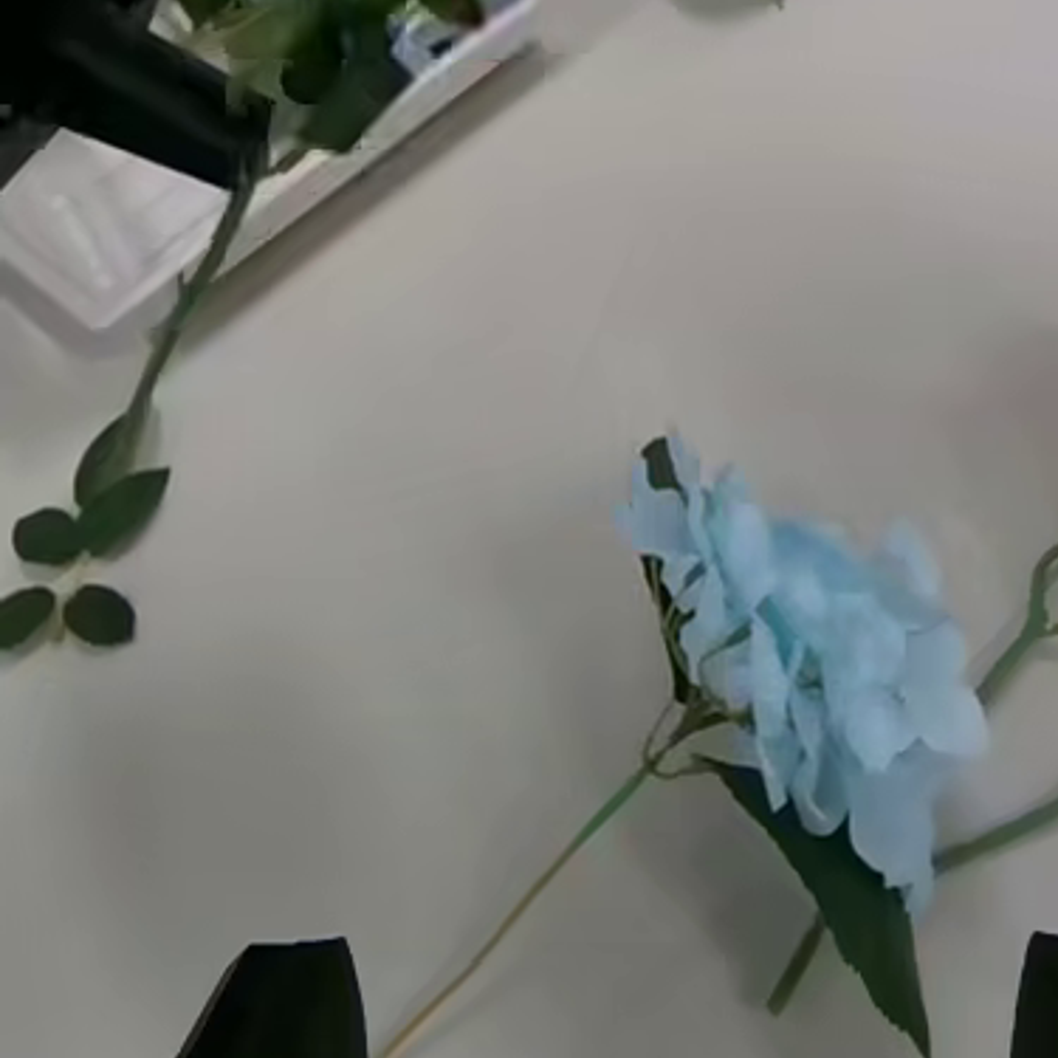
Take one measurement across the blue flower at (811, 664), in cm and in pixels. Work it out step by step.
Physical size ≈ 7.3 cm
Opposite edges: (721, 705), (940, 606)
Apparent size = sqrt((940 - 721)^2 + (705 - 606)^2) = 240 px
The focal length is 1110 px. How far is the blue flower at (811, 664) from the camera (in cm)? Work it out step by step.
Depth = focal length * physical size / apparent size = 1110 * 7.3 / 240 = 33.8 cm
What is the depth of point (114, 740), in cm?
51.1
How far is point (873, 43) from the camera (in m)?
0.610
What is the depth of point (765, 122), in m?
0.602
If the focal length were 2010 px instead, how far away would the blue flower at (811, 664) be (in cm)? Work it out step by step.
Depth = focal length * physical size / apparent size = 2010 * 7.3 / 240 = 61.1 cm
